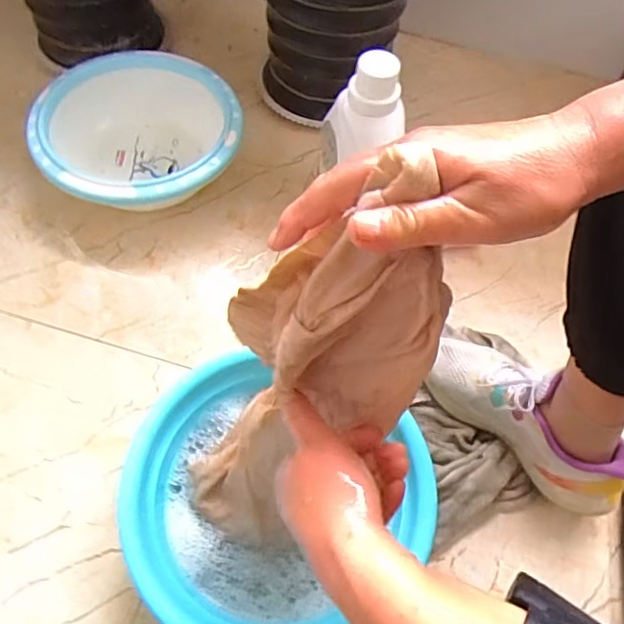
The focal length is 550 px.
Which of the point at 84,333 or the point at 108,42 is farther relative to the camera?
the point at 108,42

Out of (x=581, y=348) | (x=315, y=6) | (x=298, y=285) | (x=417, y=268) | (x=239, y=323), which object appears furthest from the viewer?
(x=315, y=6)

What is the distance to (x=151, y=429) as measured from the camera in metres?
0.559

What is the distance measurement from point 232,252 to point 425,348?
53.9 centimetres

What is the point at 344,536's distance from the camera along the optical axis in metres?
0.278

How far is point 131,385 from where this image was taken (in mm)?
702

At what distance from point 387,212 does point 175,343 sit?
533 mm

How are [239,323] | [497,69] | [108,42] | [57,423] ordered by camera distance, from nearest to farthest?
[239,323]
[57,423]
[108,42]
[497,69]

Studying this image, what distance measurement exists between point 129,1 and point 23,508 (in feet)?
2.621

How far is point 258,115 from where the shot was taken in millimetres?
947

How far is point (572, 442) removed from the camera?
582 mm

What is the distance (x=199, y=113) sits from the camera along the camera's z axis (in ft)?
2.875

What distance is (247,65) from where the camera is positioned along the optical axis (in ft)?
3.318

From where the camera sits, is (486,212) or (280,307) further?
(280,307)

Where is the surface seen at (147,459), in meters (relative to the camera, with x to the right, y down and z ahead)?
(-0.162, 0.145, 0.542)

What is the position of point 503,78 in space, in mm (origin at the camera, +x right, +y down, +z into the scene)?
(361, -440, 1039)

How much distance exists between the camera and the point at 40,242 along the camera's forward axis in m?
0.808

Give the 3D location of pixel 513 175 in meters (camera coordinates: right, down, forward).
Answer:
(0.089, -0.060, 0.243)

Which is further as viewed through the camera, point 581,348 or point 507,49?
point 507,49

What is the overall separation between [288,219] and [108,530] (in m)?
0.494

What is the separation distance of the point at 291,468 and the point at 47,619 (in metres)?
0.431

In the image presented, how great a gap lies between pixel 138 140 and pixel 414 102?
0.493 metres

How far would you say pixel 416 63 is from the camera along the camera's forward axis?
3.392ft
